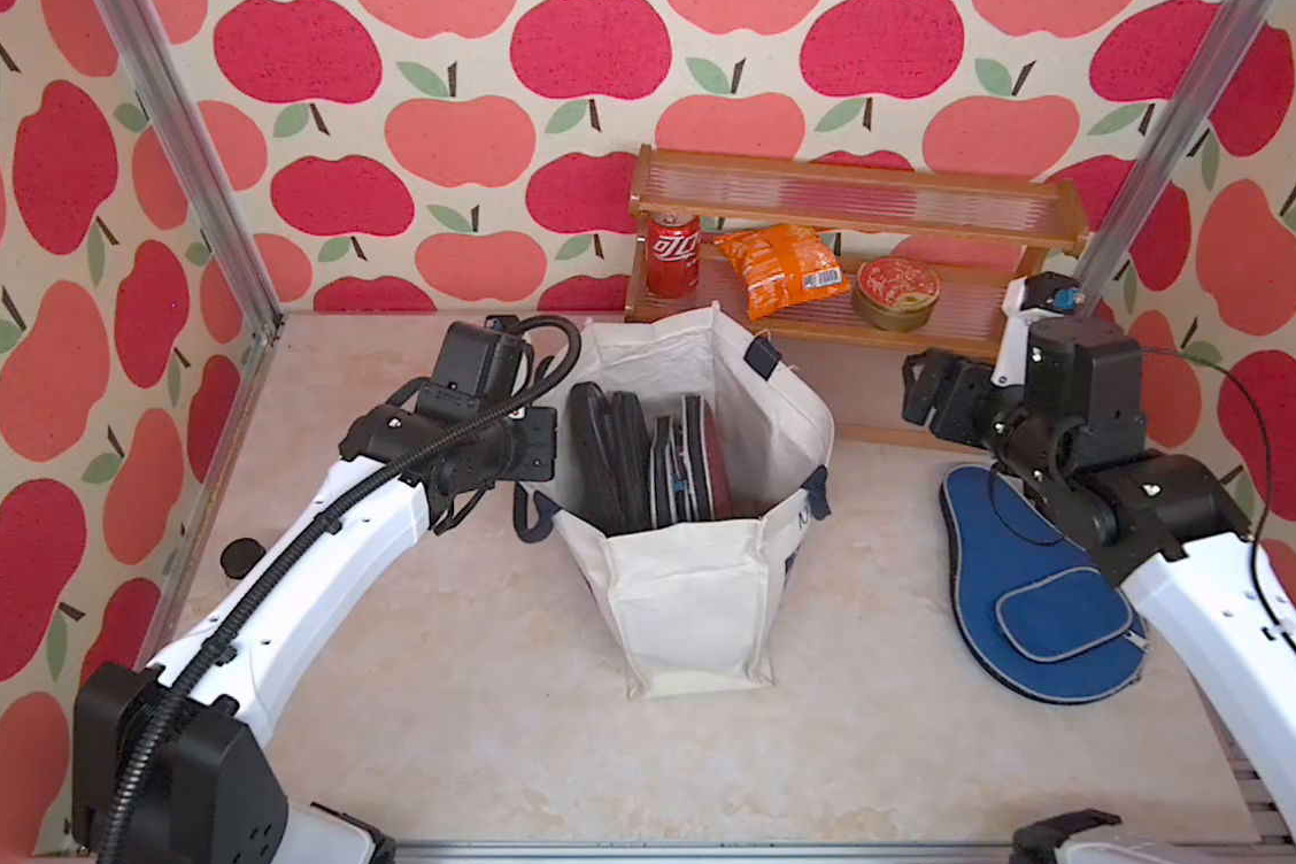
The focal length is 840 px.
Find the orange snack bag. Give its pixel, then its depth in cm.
(787, 267), 101.3 cm
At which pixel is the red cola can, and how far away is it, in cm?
(673, 238), 96.4 cm
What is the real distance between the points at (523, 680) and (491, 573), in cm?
12.5
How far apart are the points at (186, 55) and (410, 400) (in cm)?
61.4
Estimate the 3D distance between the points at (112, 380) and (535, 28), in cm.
60.5
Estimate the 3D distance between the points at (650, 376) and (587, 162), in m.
0.314
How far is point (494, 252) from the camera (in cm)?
118.6
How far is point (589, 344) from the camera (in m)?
0.901
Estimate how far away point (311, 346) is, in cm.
121.2
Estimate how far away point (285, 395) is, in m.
1.145
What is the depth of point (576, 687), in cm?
89.4
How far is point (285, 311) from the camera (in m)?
1.270
